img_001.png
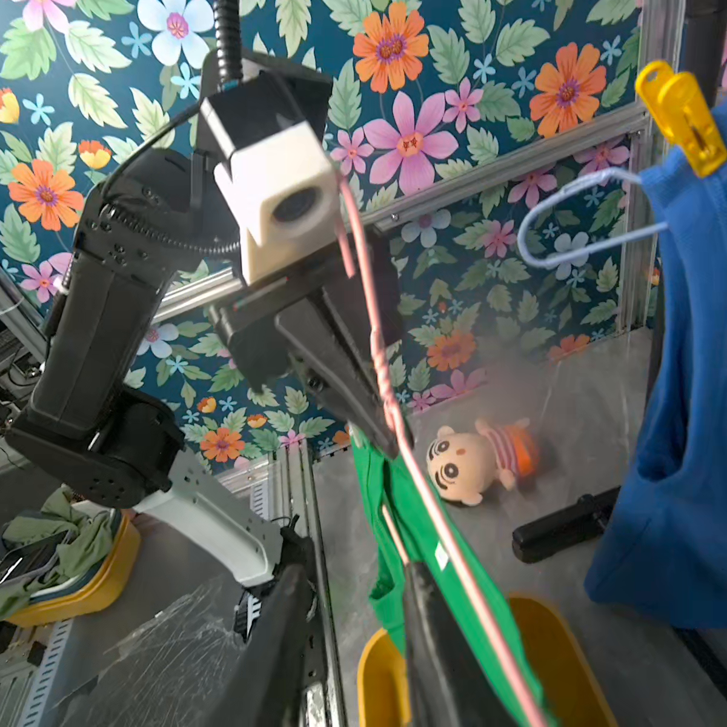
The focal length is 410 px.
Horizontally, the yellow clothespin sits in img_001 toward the right.
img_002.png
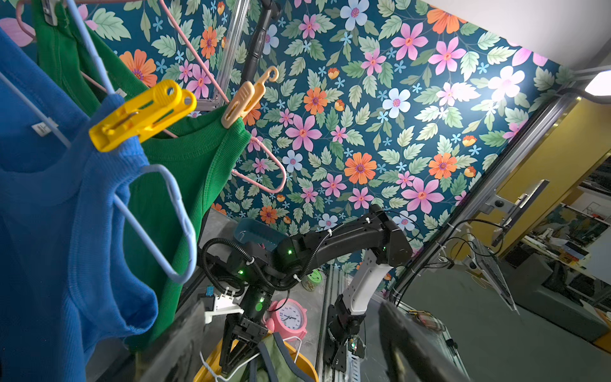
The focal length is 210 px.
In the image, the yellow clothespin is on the left.
